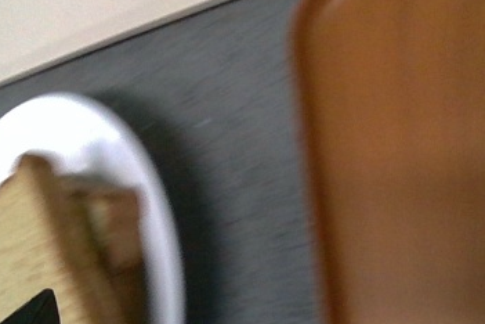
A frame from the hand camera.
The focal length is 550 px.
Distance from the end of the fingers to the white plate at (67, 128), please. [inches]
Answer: Roughly 8.6 inches.
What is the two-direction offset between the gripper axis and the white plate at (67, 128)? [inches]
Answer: Move 3.8 inches left and 2.1 inches down.
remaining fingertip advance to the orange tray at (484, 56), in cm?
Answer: I'd say 10.8 centimetres.
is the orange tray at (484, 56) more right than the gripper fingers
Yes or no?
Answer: yes
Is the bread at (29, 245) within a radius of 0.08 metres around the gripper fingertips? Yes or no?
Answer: no
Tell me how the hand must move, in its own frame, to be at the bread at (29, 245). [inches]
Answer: The gripper should go 3.7 inches left, 2.7 inches down and 4.3 inches forward.
